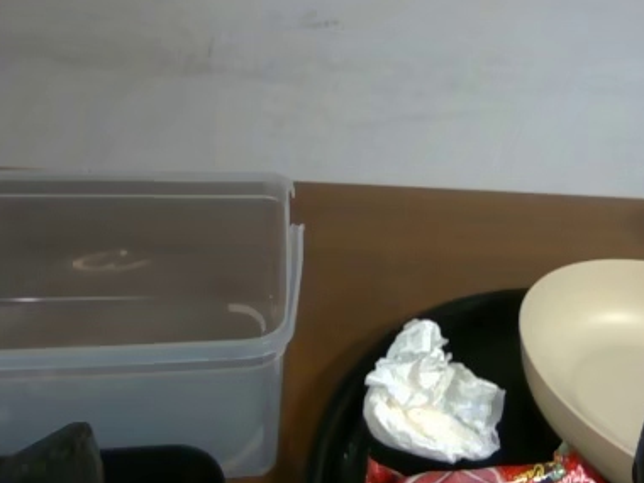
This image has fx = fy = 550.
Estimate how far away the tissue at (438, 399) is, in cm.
31.4
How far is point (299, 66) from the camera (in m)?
0.569
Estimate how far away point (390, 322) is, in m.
0.414
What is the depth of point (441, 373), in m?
0.308
